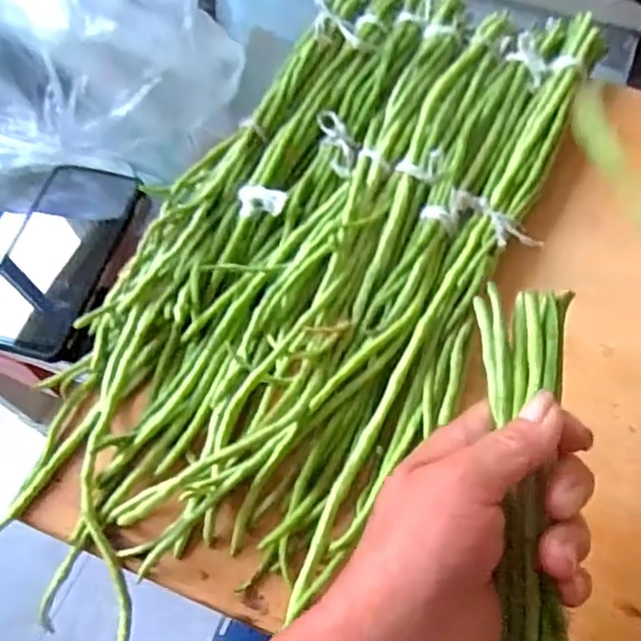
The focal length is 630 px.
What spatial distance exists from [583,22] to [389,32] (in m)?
0.155

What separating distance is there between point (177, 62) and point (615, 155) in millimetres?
349

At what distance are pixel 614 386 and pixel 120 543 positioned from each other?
338 millimetres

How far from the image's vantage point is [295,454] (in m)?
0.383

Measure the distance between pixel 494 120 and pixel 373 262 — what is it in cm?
15.7

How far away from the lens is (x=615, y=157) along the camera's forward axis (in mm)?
502

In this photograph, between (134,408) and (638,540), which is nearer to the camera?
(638,540)

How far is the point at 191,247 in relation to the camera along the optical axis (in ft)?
1.513

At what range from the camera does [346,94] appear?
0.518 m

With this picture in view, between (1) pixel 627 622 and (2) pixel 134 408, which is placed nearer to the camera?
(1) pixel 627 622

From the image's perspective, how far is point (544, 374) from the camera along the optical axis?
28.5 centimetres

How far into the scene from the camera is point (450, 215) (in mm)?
451

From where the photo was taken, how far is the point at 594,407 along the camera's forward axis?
406mm

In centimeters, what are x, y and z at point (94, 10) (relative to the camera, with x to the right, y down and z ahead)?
(-16.1, -21.8, 49.1)

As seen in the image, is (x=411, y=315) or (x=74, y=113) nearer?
(x=411, y=315)

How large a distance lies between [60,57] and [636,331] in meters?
0.459

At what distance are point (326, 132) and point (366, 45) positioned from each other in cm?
10.2

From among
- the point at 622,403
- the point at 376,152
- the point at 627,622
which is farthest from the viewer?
the point at 376,152

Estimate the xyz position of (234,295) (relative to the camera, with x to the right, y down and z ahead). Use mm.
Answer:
(-59, -16, 444)

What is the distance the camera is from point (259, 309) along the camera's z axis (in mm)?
429

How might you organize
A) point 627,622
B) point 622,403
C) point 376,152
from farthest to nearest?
point 376,152
point 622,403
point 627,622

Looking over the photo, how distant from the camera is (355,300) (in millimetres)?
427

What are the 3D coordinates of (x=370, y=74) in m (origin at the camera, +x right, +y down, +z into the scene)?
(0.041, -0.192, 0.528)
